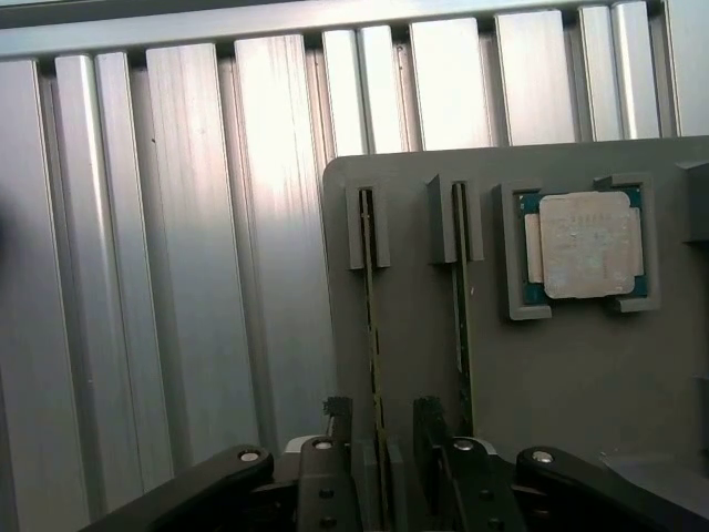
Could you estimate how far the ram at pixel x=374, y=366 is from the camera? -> 17.5 cm
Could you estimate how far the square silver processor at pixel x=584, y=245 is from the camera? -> 17.7 cm
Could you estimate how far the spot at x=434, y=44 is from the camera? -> 19.8 cm
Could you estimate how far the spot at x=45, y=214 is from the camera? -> 19.3 cm
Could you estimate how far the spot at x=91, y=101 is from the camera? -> 19.4 cm
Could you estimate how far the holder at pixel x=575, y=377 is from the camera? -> 19.1 cm
